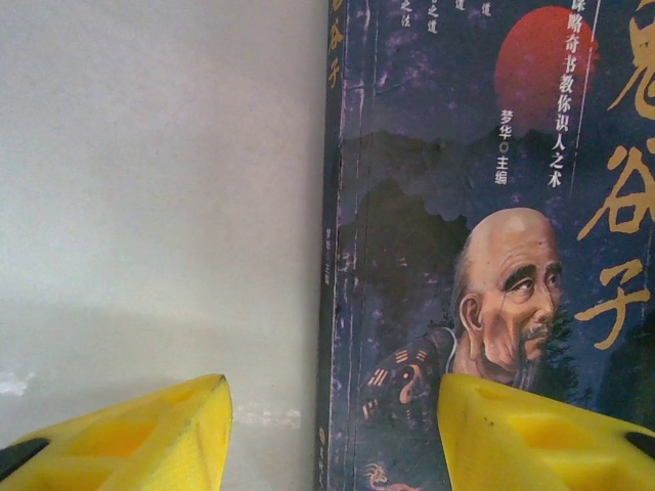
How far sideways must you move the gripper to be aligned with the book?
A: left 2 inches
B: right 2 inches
B
